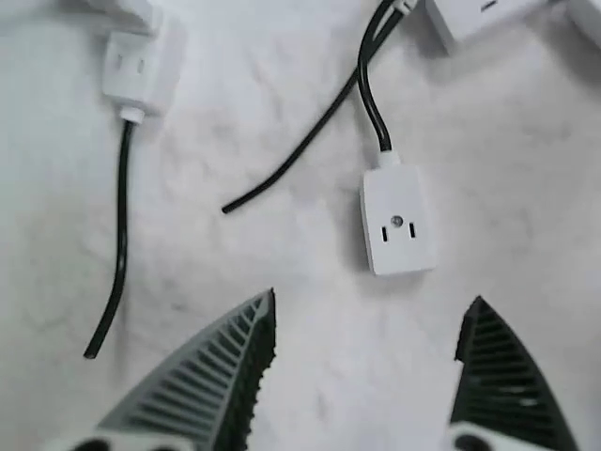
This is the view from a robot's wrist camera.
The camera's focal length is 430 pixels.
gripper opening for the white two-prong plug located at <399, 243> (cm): 2.6
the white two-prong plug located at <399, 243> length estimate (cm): 5.3
